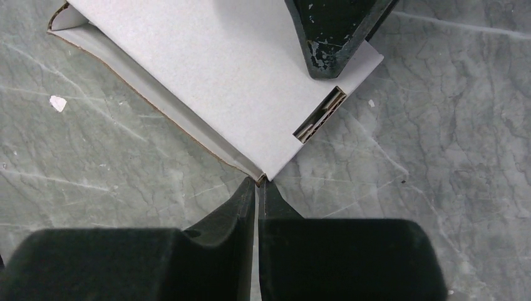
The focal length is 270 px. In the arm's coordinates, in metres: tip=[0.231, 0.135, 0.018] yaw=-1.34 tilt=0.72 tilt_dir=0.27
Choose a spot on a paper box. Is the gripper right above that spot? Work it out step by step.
Paper box: pixel (205, 54)
Spot straight below the gripper: (261, 177)
Error right in the image ≈ -0.023 m
Error up in the image ≈ 0.064 m
Image right, in the arm's axes = (cos(yaw), sin(yaw)) = (cos(-1.34), sin(-1.34)) = (0.229, -0.973)
Image up, in the arm's axes = (-sin(yaw), cos(yaw)) = (0.973, 0.229)
Move = error right × image right + error up × image up = -0.023 × (0.229, -0.973) + 0.064 × (0.973, 0.229) = (0.057, 0.037) m
New position = tip + move = (0.231, 0.135) + (0.057, 0.037) = (0.288, 0.172) m
Distance to move = √(0.057² + 0.037²) = 0.068 m
Lined up (within 0.02 m)? 0.068 ≥ 0.02, so no
